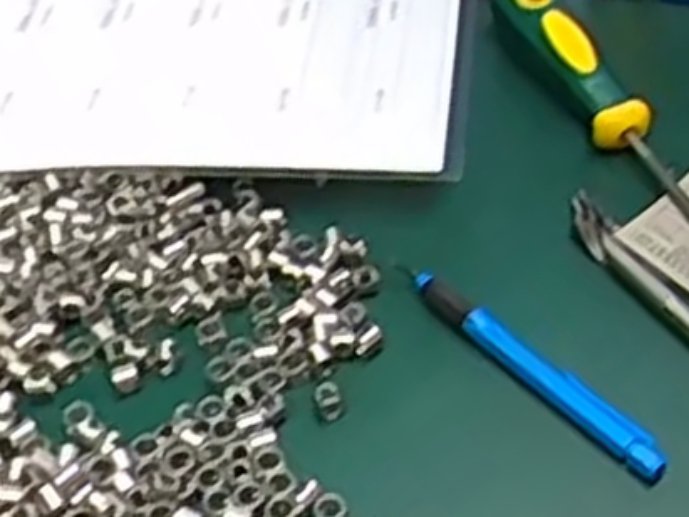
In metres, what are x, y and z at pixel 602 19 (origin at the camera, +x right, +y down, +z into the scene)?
(0.126, -0.117, 0.612)

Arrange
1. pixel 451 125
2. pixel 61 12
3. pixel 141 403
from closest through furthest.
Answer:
pixel 141 403
pixel 451 125
pixel 61 12

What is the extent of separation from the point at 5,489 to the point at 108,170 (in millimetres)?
148

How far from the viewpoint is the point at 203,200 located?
523 mm

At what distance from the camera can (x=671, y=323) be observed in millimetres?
465

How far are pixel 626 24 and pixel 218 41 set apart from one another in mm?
196

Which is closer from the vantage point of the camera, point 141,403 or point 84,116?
point 141,403

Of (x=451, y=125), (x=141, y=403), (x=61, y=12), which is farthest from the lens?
(x=61, y=12)

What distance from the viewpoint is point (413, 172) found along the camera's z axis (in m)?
0.501

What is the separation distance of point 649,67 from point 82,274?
11.00 inches

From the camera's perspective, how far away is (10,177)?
1.752 ft

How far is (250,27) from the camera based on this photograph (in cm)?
57.9

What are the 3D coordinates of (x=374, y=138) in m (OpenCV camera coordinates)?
(0.012, -0.049, 0.517)

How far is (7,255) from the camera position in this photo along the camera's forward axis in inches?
19.69

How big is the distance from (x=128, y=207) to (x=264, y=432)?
0.409 ft

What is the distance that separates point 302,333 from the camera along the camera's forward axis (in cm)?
47.1

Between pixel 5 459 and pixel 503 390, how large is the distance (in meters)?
0.175

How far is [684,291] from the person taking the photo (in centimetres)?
47.1

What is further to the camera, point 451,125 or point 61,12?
point 61,12

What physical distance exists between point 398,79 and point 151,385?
168 millimetres

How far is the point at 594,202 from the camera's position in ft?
1.655

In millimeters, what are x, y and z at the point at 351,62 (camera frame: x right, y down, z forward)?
(3, -86, 554)
